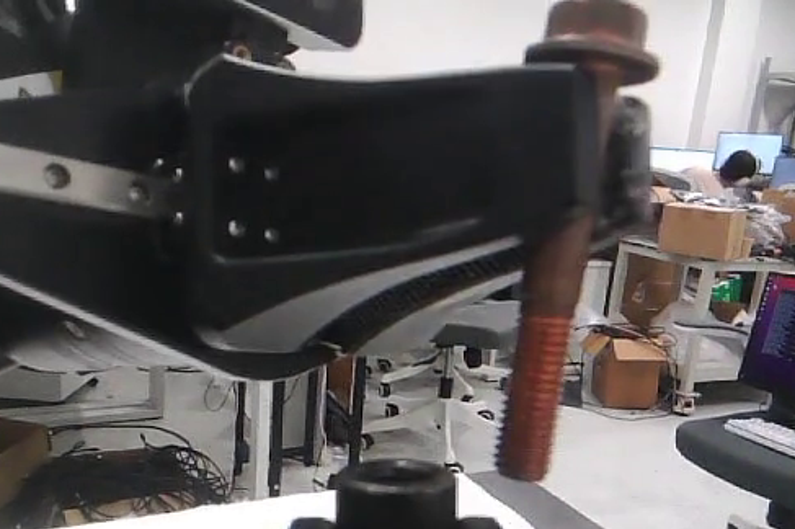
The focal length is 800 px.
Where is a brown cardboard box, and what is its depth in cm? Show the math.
Pixel: (707, 232)
Edge pixels: (660, 227), (744, 236)
Apparent span = √((744 − 660)² + (236 − 227)²) = 84 px
True span ≈ 35.5 cm
Distance = focal length × true span / apparent span = 800 × 35.5 / 84 = 338.1 cm
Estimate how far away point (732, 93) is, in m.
5.42
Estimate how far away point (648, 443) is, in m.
3.11
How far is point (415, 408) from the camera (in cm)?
306.2
